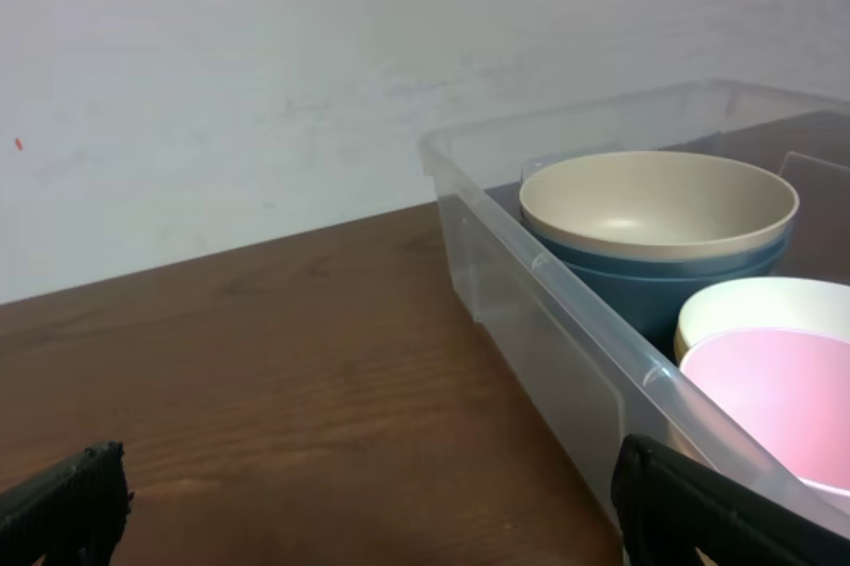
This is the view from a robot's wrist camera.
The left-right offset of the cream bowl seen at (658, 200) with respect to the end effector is 23.8 centimetres right.
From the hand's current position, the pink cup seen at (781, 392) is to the right.
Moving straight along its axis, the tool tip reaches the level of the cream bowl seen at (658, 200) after 32.4 centimetres.
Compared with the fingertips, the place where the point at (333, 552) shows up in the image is lower.
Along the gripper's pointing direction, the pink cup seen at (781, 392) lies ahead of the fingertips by 9.2 centimetres.
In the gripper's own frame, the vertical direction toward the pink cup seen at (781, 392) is down.
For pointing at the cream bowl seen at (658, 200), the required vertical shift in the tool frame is down.
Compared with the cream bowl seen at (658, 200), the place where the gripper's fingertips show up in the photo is lower.
